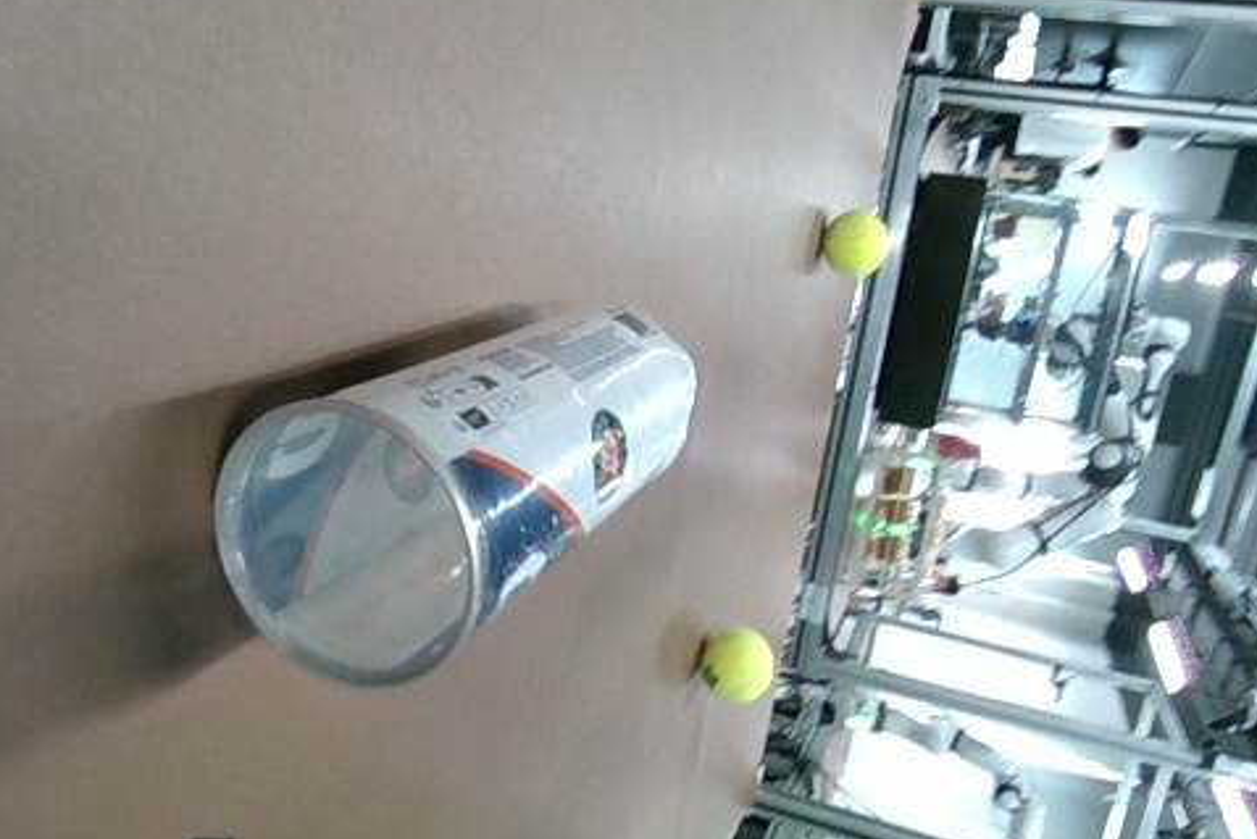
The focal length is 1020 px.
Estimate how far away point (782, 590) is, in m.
1.410
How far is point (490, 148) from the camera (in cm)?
36.0
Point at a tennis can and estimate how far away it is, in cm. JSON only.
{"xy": [458, 498], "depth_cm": 24.9}
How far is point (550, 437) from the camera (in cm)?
29.6
